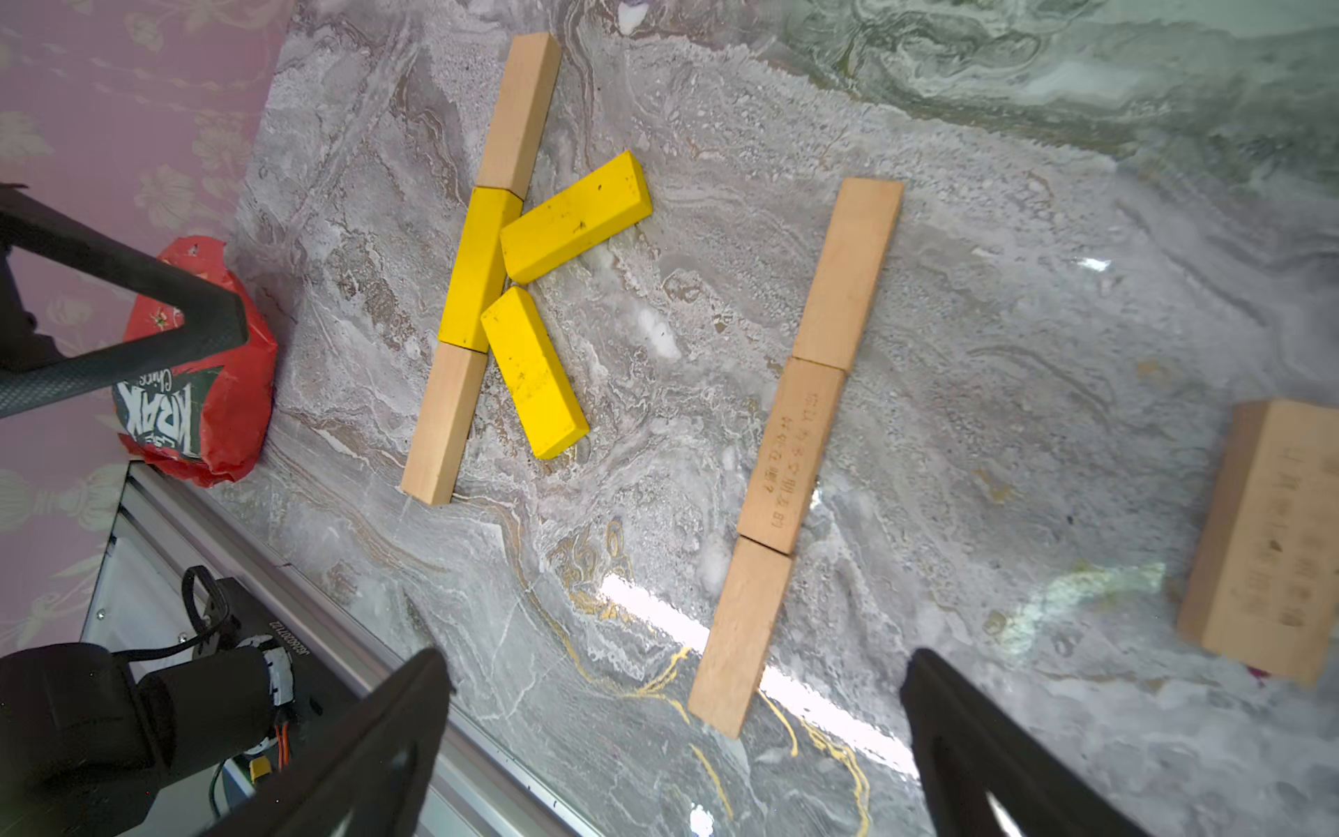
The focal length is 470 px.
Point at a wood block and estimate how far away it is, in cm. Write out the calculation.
Pixel: (867, 207)
Edge pixels: (819, 261), (876, 278)
Apparent size = sqrt((876 - 819)^2 + (278 - 261)^2) = 59 px
Physical size: about 2.4 cm
Distance = focal length * physical size / apparent size = 470 * 2.4 / 59 = 19.1 cm
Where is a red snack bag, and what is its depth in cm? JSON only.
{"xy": [192, 411], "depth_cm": 34.1}
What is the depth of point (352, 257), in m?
0.355
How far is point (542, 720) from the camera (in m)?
0.251
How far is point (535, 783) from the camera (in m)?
0.250
